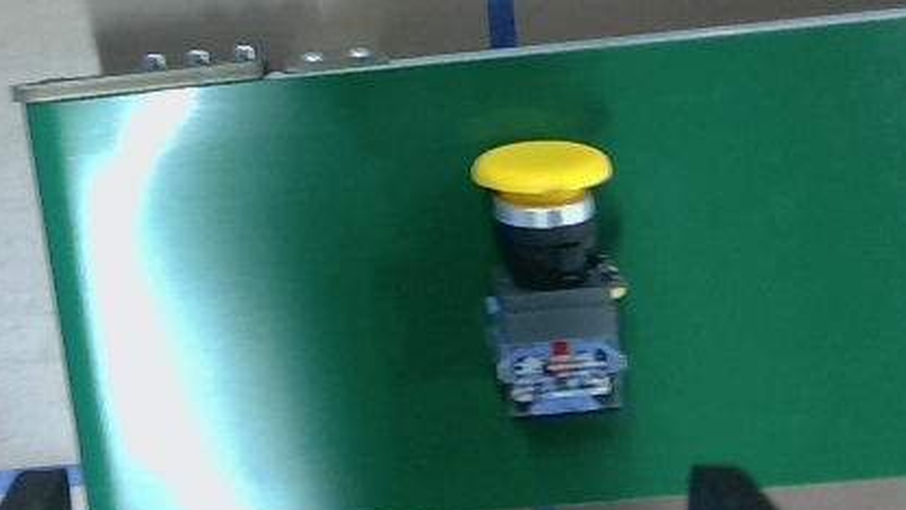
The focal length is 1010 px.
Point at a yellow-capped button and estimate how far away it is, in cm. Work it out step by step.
Location: (534, 171)
Endpoints: (471, 174), (610, 174)
Size in the image = 610 - 471 = 139 px
True size ≈ 4.1 cm
Depth = focal length · true size / size in the image = 1010 · 4.1 / 139 = 29.8 cm
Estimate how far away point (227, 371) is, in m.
0.33
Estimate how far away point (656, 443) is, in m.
0.33
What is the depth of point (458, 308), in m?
0.33
